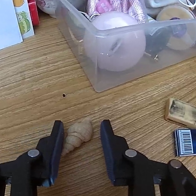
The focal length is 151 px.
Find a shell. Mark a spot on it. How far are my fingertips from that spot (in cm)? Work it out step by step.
Where the fingertips would meet: pixel (82, 126), depth: about 13.1 cm
Shell: pixel (79, 135), depth: about 11.5 cm
Ahead = object depth - fingertip depth = 11.5 - 13.1 = -1.6 cm
Right of the fingertips: about -0.3 cm
Down from the fingertips: about 0.3 cm
Straight-line distance = sqrt(ahead^2 + right^2 + down^2) = sqrt((-1.6)^2 + (-0.3)^2 + 0.3^2) = 1.7 cm
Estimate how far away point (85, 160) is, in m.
0.113
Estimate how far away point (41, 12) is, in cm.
28.5
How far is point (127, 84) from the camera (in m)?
0.162
